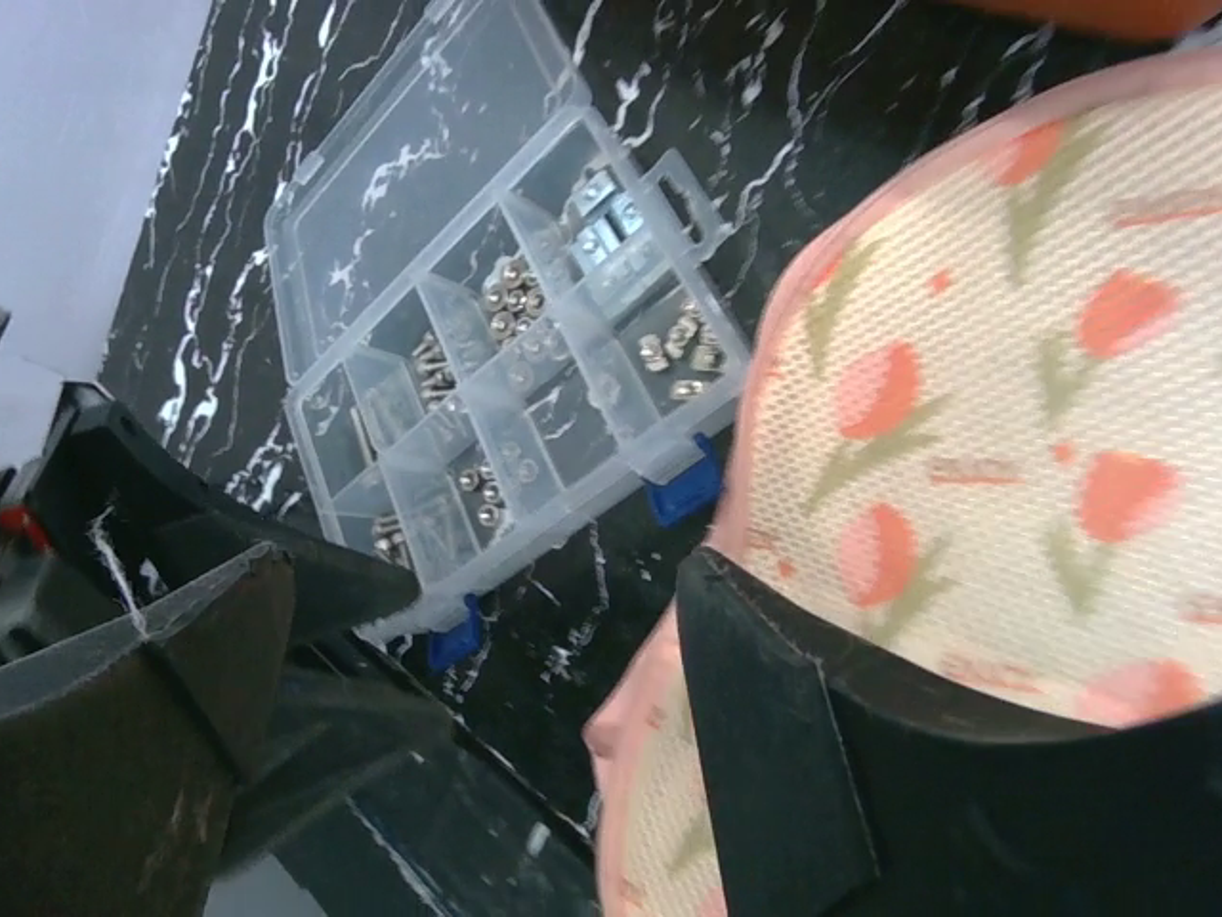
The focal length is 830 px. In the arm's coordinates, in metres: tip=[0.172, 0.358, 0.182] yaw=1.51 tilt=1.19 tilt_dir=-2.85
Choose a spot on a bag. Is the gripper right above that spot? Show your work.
Bag: at (1049, 421)
Spot straight below the gripper: (814, 588)
Gap right in the picture ~ 0.076 m
Gap up in the picture ~ 0.039 m
Picture right, in the arm's axes = (cos(yaw), sin(yaw)) = (cos(1.51), sin(1.51)) = (0.061, 0.998)
Picture up, in the arm's axes = (-sin(yaw), cos(yaw)) = (-0.998, 0.061)
Move = gap right * picture right + gap up * picture up = 0.076 * (0.061, 0.998) + 0.039 * (-0.998, 0.061) = (-0.034, 0.078) m
New position = tip + move = (0.172, 0.358) + (-0.034, 0.078) = (0.138, 0.436) m
Length of the move = sqrt((-0.034)**2 + 0.078**2) = 0.085 m
Lined up (within 0.02 m)? 0.085 >= 0.02, so no
